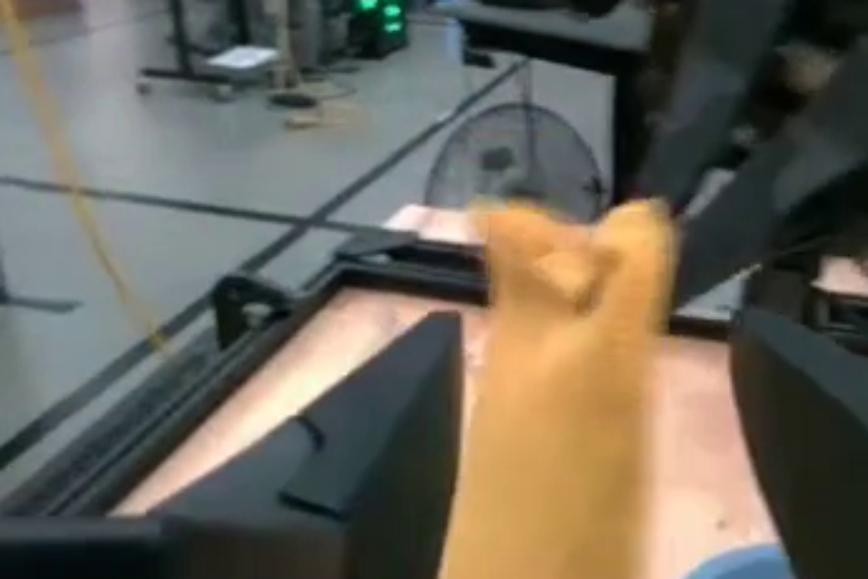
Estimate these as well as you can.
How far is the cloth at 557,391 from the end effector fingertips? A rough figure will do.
About 4 centimeters.
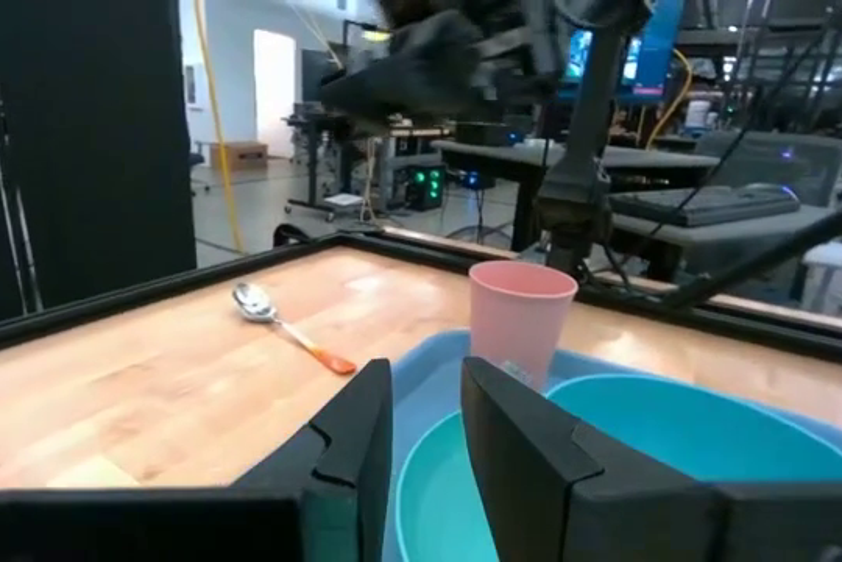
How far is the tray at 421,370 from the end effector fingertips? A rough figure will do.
About 34 centimeters.
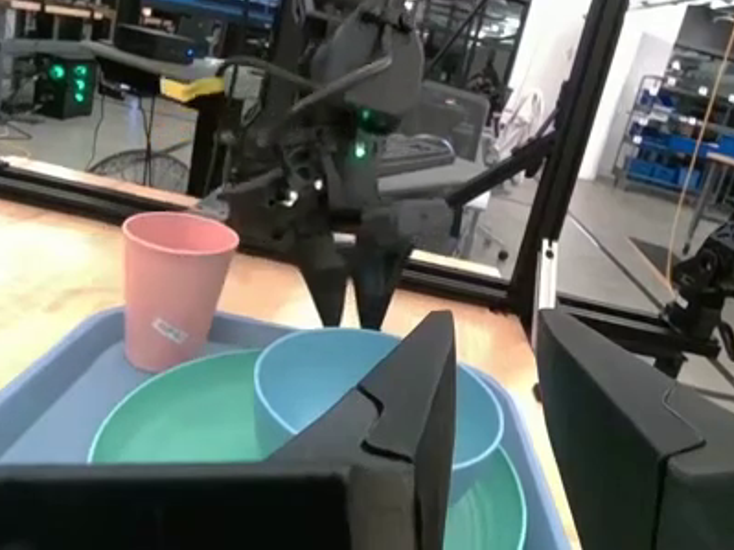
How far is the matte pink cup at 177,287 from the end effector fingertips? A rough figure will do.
About 37 centimeters.
